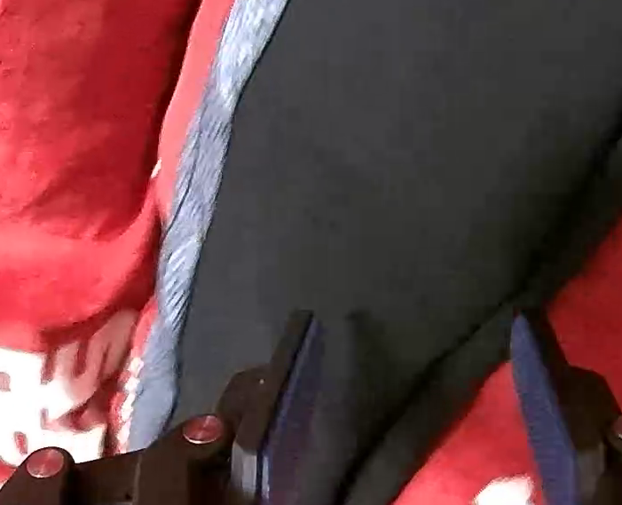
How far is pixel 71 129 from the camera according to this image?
266 mm

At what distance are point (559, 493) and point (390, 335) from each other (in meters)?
0.09

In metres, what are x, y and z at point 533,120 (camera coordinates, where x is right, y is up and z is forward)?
(0.050, 0.030, 0.114)

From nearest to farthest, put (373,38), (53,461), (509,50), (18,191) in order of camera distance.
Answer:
(53,461)
(509,50)
(373,38)
(18,191)

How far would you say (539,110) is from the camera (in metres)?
0.11

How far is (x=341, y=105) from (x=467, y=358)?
8.1 cm

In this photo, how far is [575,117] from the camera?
0.11m

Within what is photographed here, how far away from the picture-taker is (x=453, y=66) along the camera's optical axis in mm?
125

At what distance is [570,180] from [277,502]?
9.2cm

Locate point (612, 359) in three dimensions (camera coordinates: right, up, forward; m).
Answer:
(0.070, -0.027, 0.113)

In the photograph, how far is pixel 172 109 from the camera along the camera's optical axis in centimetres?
29.3

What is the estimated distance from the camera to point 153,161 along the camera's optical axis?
0.33m

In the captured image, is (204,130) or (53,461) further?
(204,130)

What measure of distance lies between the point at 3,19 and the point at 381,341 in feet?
0.69

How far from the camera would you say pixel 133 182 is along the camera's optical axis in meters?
0.33

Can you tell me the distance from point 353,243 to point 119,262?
262 mm

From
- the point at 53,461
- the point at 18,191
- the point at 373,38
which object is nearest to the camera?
the point at 53,461

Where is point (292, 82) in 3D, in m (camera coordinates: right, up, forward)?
(-0.007, 0.054, 0.170)

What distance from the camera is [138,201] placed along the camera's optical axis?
1.160 ft

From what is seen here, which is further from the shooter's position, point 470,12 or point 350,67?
point 350,67

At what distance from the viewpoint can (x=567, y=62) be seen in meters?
0.10

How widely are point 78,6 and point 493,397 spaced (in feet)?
0.75

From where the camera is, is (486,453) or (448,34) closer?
(448,34)
